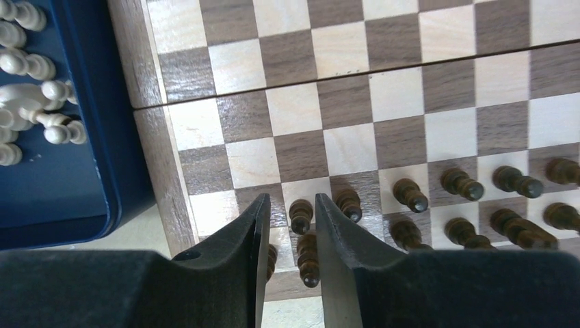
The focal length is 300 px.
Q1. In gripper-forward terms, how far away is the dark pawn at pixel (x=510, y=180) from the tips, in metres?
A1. Approximately 0.020 m.

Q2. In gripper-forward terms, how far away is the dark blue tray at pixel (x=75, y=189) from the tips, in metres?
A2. Approximately 0.044 m.

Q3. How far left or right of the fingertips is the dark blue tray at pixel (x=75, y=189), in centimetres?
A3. Left 16.3 cm.

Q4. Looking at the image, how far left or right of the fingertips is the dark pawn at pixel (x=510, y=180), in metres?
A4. Right 0.127 m.

